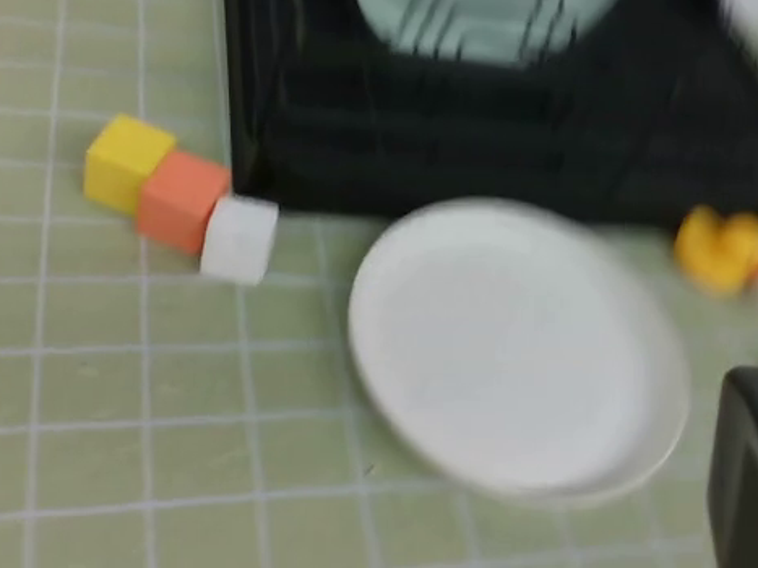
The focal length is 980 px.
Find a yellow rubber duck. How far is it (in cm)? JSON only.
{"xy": [718, 250], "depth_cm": 60.3}
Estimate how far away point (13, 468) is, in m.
0.426
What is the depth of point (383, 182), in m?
0.576
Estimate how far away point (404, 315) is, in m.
0.535
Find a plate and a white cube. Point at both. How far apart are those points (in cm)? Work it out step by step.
Plate: pixel (520, 357), depth ≈ 53.5 cm
White cube: pixel (242, 226), depth ≈ 50.7 cm
Offset in the image plane ≈ 16.4 cm
Depth offset = 53.5 - 50.7 = 2.8 cm
Distance = sqrt(offset in the image plane^2 + depth offset^2) = sqrt(16.4^2 + 2.8^2) = 16.6 cm
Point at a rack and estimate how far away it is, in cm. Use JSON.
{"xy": [653, 114], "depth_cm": 70.2}
